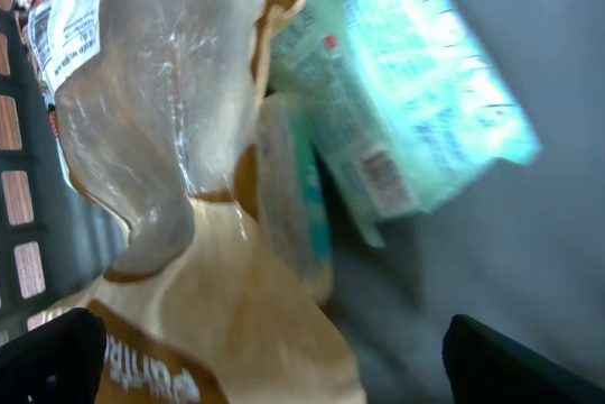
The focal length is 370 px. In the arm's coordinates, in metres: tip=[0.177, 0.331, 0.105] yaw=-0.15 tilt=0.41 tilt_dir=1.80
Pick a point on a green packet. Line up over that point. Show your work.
Green packet: at (383, 61)
Spot straight below the gripper: (276, 310)
Error right in the picture: about 0.035 m
Error up in the picture: about 0.085 m
Picture right, in the arm's axes = (cos(yaw), sin(yaw)) = (cos(-0.15), sin(-0.15)) = (0.989, -0.149)
Picture up, in the arm's axes = (-sin(yaw), cos(yaw)) = (0.149, 0.989)
Move = error right * picture right + error up * picture up = 0.035 * (0.989, -0.149) + 0.085 * (0.149, 0.989) = (0.047, 0.079) m
Goal = tip + move = (0.177, 0.331) + (0.047, 0.079) = (0.224, 0.410) m
Distance to move = sqrt(0.047^2 + 0.079^2) = 0.092 m
Lined up before moving (within 0.02 m)? 0.092 >= 0.02, so no
